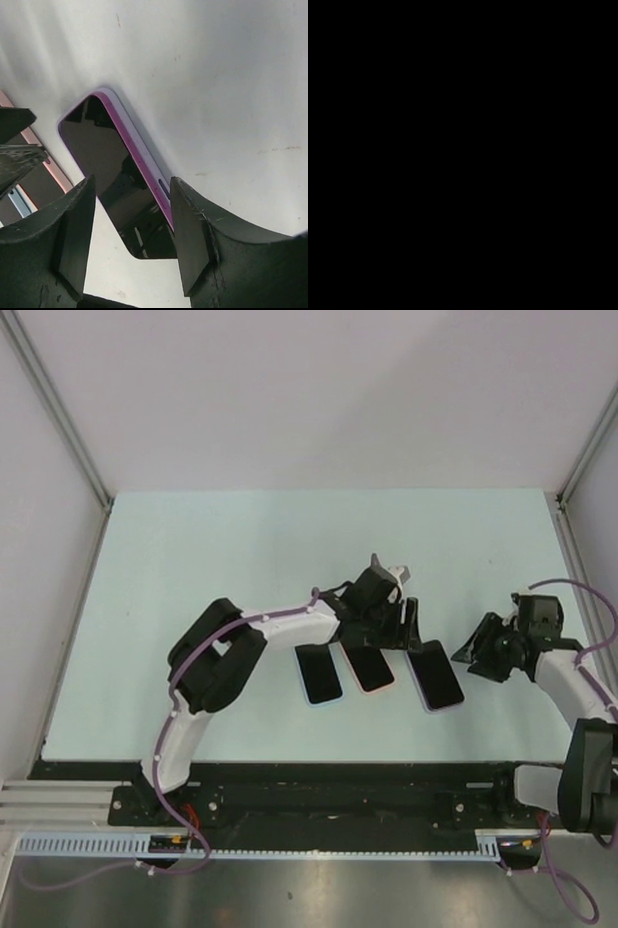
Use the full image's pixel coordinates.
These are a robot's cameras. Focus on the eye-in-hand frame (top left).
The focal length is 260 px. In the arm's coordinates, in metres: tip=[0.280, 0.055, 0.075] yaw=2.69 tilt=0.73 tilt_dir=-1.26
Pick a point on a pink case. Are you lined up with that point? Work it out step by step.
Pink case: at (49, 172)
Spot straight below the gripper: (174, 148)
Offset right in the image ≈ -0.133 m
Offset up in the image ≈ -0.050 m
Image right, in the arm's axes = (cos(yaw), sin(yaw)) = (cos(2.69), sin(2.69)) = (-0.900, 0.436)
Image up, in the arm's axes = (-sin(yaw), cos(yaw)) = (-0.436, -0.900)
Move = offset right · image right + offset up · image up = -0.133 · (-0.900, 0.436) + (-0.050) · (-0.436, -0.900) = (0.142, -0.013) m
Target = tip + move = (0.280, 0.055) + (0.142, -0.013) = (0.422, 0.042) m
Length of the move = √(0.142² + (-0.013)²) = 0.143 m
Lined up (within 0.02 m)? 0.143 ≥ 0.02, so no
